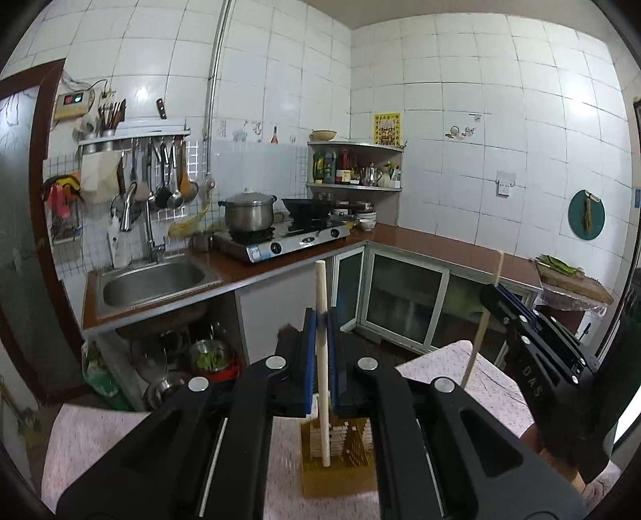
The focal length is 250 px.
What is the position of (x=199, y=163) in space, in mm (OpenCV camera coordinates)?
(-665, -505, 1186)

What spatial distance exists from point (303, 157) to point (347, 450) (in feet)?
5.932

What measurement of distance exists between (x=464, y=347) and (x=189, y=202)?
1.377m

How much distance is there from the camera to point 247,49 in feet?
3.702

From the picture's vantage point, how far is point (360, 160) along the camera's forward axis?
1.871m

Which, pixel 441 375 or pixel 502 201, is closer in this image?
pixel 441 375

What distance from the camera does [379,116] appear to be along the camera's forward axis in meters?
1.841

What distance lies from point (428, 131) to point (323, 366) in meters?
1.978

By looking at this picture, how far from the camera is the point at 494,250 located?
145.9 centimetres

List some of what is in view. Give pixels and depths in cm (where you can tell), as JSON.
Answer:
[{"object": "yellow slotted holder", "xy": [341, 468]}, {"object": "steel sink", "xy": [152, 280], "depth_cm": 84.2}, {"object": "pale wooden chopstick", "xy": [323, 360]}, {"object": "brown L-shaped counter", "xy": [441, 244], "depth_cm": 151.5}, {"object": "pot", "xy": [250, 212], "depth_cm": 109.6}]

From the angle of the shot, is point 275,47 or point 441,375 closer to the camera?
point 441,375

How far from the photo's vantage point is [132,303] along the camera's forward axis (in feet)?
2.160

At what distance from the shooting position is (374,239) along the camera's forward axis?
1578mm

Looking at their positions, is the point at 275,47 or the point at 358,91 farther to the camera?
the point at 358,91

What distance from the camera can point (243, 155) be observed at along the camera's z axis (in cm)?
138.9

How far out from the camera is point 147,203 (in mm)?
915

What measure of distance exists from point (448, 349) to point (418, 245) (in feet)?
3.382

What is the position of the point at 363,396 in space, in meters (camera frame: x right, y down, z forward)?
(0.014, 0.046, 0.070)
